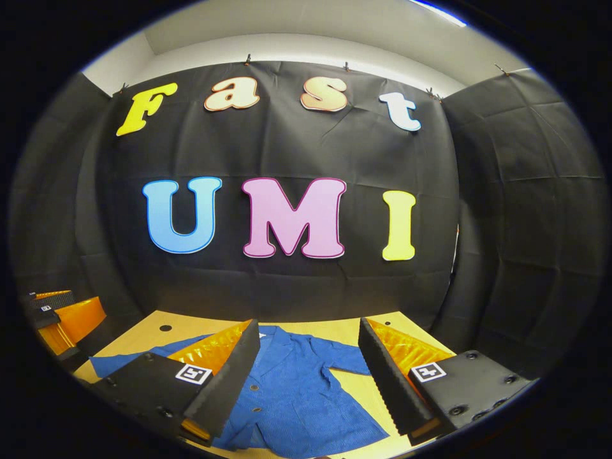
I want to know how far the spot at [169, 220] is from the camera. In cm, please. That's 63.7 centimeters.
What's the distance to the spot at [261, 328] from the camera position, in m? The depth is 0.699 meters.
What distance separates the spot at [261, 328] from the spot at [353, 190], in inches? Best guess: 27.6 inches.
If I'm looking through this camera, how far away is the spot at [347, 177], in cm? Maybe 74.0 centimeters.
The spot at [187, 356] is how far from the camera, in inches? About 3.0 inches from the camera.
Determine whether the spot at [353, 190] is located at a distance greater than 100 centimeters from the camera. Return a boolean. false
